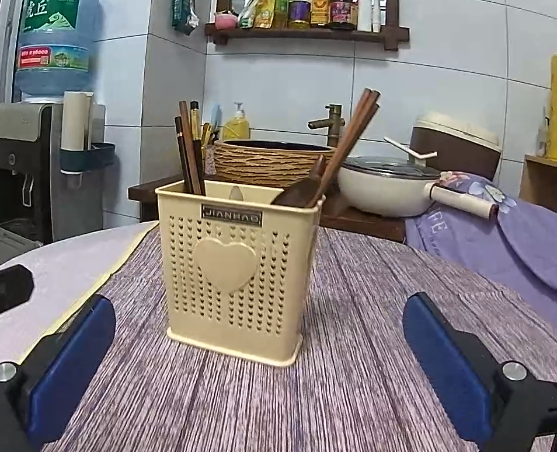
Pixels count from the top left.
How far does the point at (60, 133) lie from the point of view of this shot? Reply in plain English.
The estimated depth of the point at (60, 133) from the camera is 868 mm.
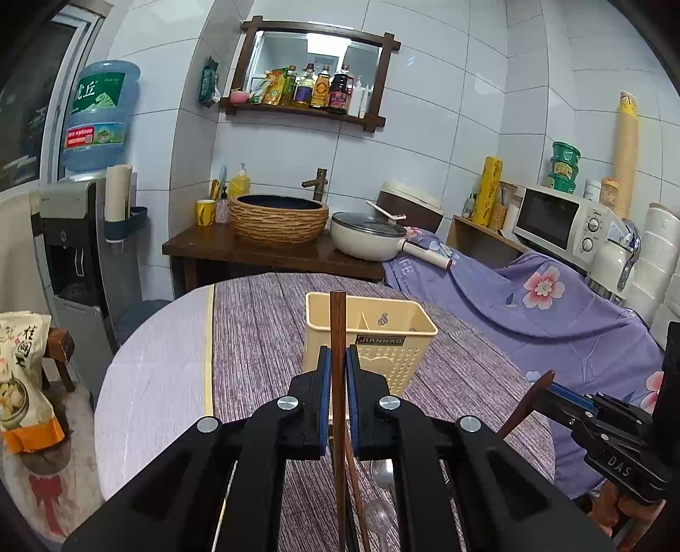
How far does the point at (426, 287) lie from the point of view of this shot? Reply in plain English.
The estimated depth of the point at (426, 287) from the camera is 864 mm.
